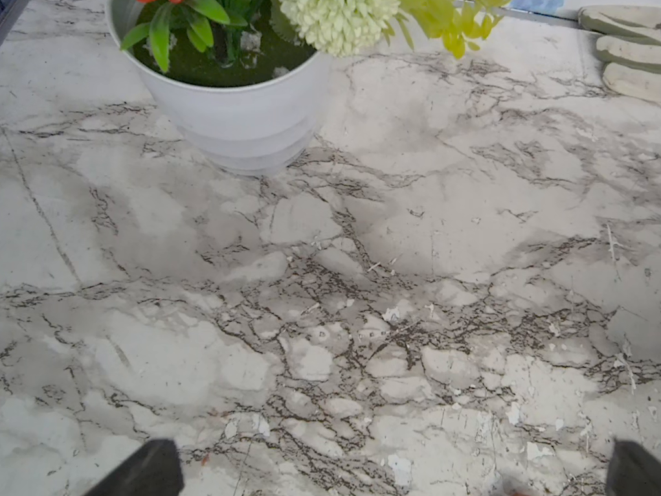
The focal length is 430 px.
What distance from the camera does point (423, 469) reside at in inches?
10.76

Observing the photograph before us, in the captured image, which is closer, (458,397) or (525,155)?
(458,397)

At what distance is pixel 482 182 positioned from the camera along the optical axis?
34.3 cm

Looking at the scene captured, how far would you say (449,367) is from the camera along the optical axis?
0.294m

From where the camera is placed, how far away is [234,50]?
261 mm

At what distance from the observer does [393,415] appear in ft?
0.933

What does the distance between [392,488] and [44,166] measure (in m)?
0.319

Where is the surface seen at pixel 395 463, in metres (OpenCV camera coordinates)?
(0.042, 0.123, 0.275)

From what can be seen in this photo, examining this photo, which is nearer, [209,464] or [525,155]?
[209,464]

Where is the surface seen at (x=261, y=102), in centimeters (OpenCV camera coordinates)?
(-3.6, -7.6, 24.4)

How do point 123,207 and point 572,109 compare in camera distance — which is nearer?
point 123,207

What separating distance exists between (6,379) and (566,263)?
1.242 ft

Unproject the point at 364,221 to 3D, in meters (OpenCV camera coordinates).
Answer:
(0.028, -0.019, 0.330)

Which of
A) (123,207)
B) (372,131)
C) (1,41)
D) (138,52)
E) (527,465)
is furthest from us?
(1,41)

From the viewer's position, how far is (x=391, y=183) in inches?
13.45

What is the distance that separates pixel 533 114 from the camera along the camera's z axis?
368mm

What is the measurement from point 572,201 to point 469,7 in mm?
180

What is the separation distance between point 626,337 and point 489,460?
5.29 inches

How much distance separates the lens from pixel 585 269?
12.47 inches

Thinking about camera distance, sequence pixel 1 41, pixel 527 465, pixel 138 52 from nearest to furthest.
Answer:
pixel 138 52
pixel 527 465
pixel 1 41

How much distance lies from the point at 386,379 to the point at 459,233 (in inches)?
4.54

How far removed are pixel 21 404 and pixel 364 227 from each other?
232 mm

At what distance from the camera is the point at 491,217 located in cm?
33.2
